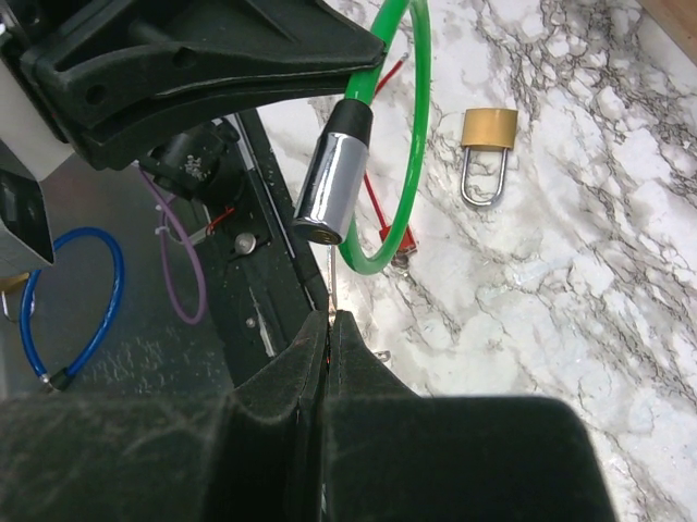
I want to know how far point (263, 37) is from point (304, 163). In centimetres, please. Roughly 38.6 cm.
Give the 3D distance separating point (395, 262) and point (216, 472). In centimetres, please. Roughly 45.7 cm.
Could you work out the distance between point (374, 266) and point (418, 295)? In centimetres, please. Roughly 22.9 cm.
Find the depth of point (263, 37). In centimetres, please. Roughly 16.9 cm.
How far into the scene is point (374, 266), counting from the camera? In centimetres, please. Roughly 25.1 cm.
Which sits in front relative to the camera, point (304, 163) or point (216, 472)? Point (216, 472).
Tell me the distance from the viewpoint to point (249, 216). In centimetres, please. Roughly 55.4 cm.
